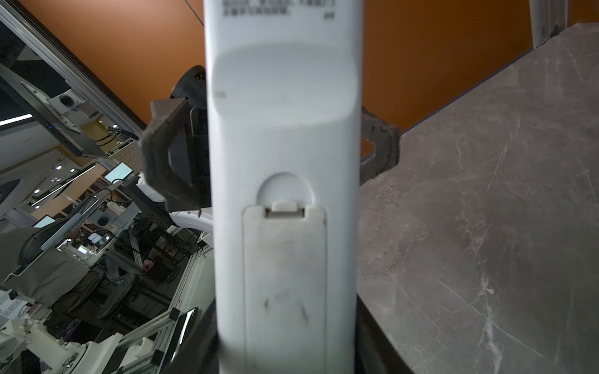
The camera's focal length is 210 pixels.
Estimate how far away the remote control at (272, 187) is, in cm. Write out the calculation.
Actual span ~ 4.6 cm
Opposite edges: (211, 187), (358, 187)
Span in pixels = 358 - 211 = 147 px
Depth = focal length * actual span / span in pixels = 210 * 4.6 / 147 = 6.6 cm
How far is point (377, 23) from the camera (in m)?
0.517
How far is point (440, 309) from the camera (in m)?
0.281
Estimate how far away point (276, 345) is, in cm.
6.7
